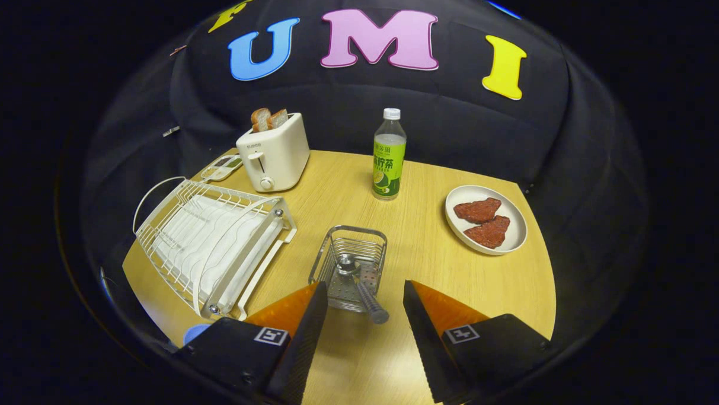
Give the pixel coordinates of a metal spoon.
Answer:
(368,302)

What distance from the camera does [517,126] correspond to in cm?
44.8

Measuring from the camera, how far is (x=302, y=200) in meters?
0.413

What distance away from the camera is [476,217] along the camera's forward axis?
33.1cm

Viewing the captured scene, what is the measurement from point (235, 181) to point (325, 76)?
1.496 feet

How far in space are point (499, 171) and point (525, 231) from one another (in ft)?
1.424

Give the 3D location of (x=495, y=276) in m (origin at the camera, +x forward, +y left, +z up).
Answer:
(0.241, -0.223, -0.138)

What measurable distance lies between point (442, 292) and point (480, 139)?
22.50 inches

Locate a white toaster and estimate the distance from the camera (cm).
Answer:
(275, 153), 36.7 cm

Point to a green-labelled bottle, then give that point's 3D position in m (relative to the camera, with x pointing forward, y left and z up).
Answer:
[389,156], at (0.332, -0.052, 0.093)

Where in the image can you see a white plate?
(514,216)

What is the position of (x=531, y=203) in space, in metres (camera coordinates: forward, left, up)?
(0.609, -0.764, 0.006)

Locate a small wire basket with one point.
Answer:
[352,232]

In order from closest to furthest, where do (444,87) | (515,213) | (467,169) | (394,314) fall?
1. (394,314)
2. (515,213)
3. (444,87)
4. (467,169)

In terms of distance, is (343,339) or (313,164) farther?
(313,164)

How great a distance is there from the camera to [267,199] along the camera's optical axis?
279 mm

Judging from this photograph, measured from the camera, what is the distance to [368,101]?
1.715 feet

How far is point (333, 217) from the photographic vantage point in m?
0.368

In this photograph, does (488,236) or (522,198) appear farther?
(522,198)

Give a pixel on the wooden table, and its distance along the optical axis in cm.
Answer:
(422, 254), 28.9 cm

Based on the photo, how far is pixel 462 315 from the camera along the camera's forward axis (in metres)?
0.078

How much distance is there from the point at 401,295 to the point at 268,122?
47.4cm

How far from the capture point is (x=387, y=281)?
0.840ft
